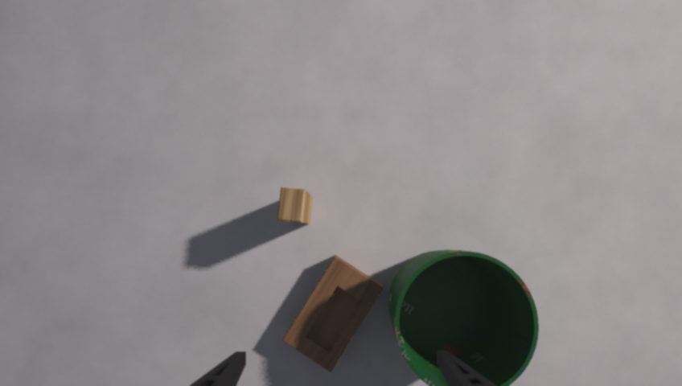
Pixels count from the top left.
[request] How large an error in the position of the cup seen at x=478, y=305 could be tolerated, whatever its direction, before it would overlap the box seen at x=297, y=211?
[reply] 0.07 metres.
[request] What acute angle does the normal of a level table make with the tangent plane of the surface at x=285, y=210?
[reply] 90°.
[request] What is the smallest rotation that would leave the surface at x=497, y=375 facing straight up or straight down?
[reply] 89°.
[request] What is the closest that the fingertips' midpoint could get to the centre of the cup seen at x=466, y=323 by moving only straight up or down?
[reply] 0.07 metres.
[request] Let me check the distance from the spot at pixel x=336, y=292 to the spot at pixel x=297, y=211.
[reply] 0.07 metres.
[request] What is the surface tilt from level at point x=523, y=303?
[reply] 89°.
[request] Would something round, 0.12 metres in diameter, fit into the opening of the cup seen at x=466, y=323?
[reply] No.
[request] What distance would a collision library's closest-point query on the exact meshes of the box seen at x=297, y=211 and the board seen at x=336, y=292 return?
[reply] 0.03 metres.
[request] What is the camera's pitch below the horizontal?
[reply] 85°.
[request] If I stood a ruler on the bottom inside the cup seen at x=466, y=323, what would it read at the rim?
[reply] 0.05 metres.
